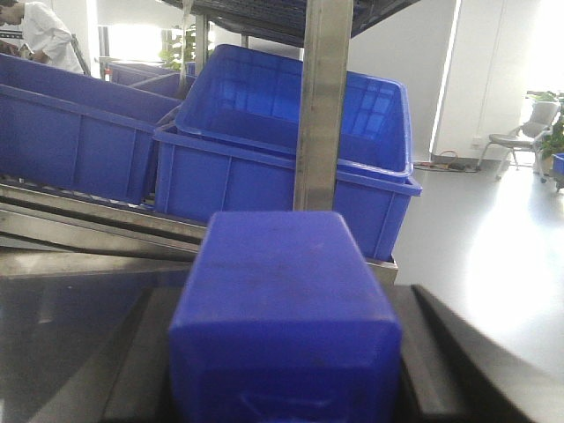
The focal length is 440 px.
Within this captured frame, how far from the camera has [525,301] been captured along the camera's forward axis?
2111 millimetres

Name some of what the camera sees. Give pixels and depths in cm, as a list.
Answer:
- large blue bin (265, 176): 76.9 cm

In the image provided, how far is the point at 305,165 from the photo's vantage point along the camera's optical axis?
2.253 feet

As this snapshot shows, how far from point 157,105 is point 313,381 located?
1062mm

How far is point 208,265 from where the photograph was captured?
88mm

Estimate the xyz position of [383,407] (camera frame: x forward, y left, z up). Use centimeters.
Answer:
(8.0, -1.9, -3.8)

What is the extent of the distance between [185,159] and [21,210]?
11.11 inches

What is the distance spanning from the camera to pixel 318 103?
0.65m

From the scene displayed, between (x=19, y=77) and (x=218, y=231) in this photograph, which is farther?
(x=19, y=77)

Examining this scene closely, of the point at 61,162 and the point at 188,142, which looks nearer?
the point at 188,142

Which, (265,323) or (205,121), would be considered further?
(205,121)

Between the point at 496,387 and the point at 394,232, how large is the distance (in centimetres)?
74.6

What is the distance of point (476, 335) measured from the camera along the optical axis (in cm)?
8.7

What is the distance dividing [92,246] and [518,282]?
7.313 ft

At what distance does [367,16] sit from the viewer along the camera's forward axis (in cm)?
106.1

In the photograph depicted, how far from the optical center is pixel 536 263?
2.53 meters

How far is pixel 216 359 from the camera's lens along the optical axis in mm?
73

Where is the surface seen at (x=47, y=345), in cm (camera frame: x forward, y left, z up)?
(50.7, 26.5, -17.1)
